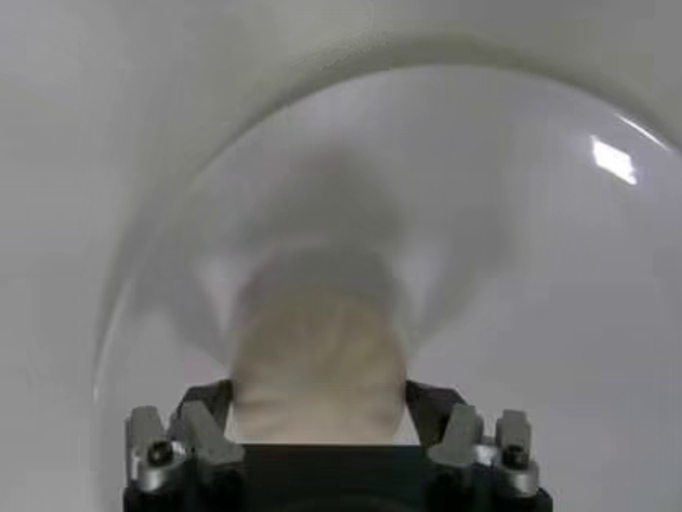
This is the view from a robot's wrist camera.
Would you say pixel (211, 223) or the plate near (550, 291) is farther from the camera? Answer: the plate near (550, 291)
Could you estimate how far pixel (480, 342) is from the camera? Answer: 261mm
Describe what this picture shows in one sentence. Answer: A black and grey gripper holds a round, pale beige item with a pleated-looking top, like a bun, over a glossy white plate on a light surface.
Is pixel (666, 475) at a shallower depth than pixel (41, 396)? Write 1 for yes and 0 for no. Answer: 0
dist pixel (41, 396) to pixel (269, 170)? Answer: 148mm
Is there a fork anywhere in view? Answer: No, there is no fork in view.
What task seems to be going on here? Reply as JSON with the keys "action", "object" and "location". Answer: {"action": "picking up or placing", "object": "round pale beige bun-like item", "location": "white plate"}
